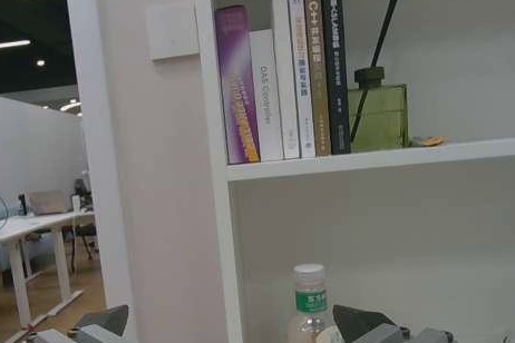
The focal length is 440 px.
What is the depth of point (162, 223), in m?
0.81
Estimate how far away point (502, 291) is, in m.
0.76
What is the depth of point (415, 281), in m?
0.77
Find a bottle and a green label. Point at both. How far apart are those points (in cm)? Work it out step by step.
Bottle: at (312, 330), depth: about 56.3 cm
Green label: at (310, 301), depth: about 56.6 cm
Difference across the image: about 3.7 cm
Depth difference = 56.6 - 56.3 = 0.3 cm
Straight-line distance = sqrt(difference across the image^2 + depth difference^2) = sqrt(3.7^2 + 0.3^2) = 3.7 cm
